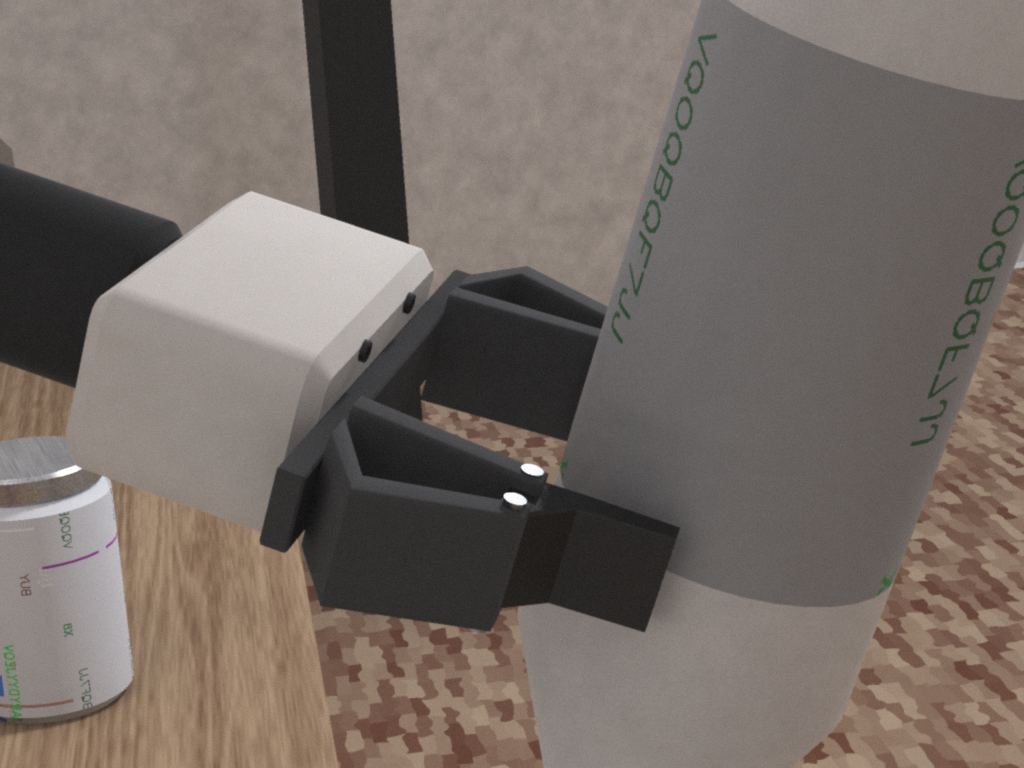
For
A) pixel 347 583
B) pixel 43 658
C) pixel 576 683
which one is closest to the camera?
pixel 347 583

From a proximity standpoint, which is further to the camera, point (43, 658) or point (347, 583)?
point (43, 658)

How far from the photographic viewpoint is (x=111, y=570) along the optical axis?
1113 mm

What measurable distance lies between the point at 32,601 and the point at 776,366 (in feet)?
2.444

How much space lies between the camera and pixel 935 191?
1.297 feet

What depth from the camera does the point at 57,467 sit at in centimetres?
108.8

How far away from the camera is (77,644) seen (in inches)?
43.26

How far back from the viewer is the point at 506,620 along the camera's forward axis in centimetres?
354.6

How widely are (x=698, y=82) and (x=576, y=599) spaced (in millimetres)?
105

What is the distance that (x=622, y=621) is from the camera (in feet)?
1.405

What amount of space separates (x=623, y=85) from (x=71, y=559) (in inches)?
165.32

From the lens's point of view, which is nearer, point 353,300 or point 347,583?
point 347,583

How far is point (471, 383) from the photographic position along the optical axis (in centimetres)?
50.6

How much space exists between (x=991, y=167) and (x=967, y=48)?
2.5cm

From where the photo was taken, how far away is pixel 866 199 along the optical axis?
39.5cm

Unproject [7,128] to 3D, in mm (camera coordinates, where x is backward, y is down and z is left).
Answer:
(-4518, -540, 1066)

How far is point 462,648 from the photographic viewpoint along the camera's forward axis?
3441 mm

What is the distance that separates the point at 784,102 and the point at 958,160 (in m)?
0.034

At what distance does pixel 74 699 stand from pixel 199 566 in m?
0.229

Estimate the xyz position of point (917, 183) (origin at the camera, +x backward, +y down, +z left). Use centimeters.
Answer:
(-39.4, -3.7, -7.5)

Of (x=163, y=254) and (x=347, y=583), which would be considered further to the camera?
(x=163, y=254)

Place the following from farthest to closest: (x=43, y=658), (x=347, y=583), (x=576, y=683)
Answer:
1. (x=43, y=658)
2. (x=576, y=683)
3. (x=347, y=583)

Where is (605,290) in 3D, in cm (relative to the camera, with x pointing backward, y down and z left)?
(-527.6, -23.1, -23.1)
